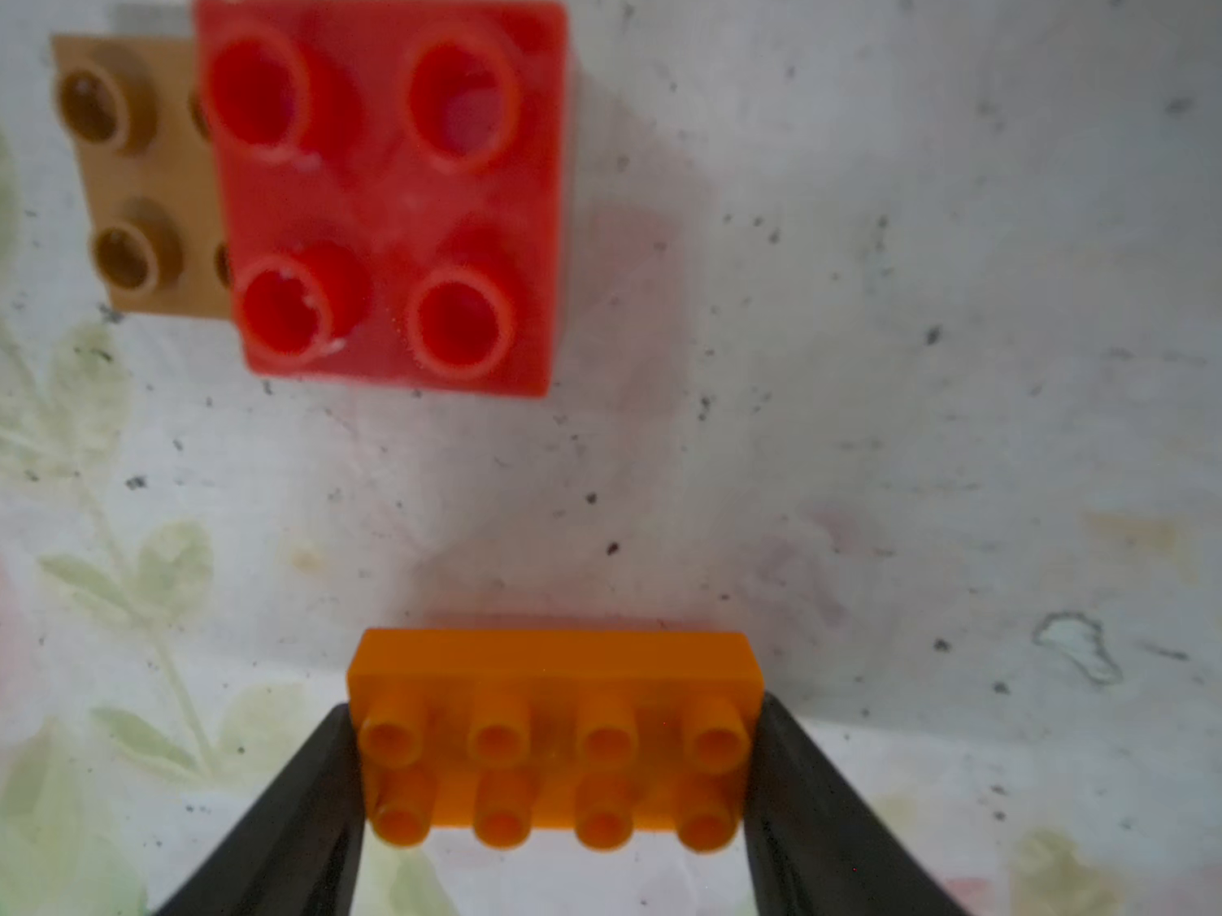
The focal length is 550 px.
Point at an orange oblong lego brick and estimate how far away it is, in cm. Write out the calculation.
Pixel: (588, 735)
Endpoints: (358, 736), (751, 742)
Apparent span = sqrt((751 - 358)**2 + (742 - 736)**2) = 393 px
Actual span ~ 5.9 cm
Depth = focal length * actual span / apparent span = 550 * 5.9 / 393 = 8.3 cm
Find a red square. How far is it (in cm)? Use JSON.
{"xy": [415, 301], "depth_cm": 4.7}
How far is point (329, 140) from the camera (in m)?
0.045
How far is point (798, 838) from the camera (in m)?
0.074
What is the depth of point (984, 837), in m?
0.108
